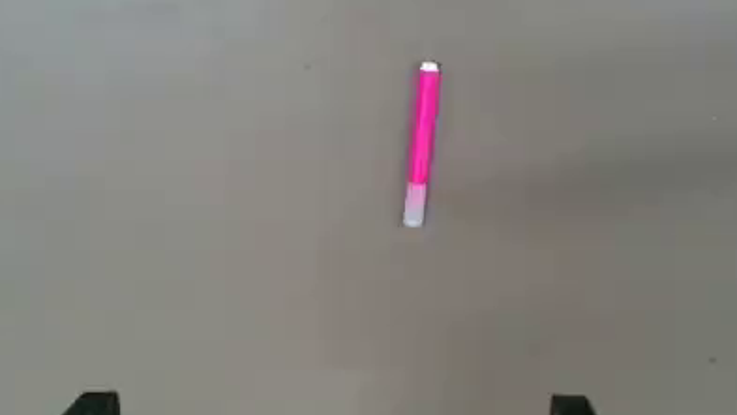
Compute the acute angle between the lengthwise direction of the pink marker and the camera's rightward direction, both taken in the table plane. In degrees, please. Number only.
84
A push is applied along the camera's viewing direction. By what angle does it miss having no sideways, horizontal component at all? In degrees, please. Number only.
14
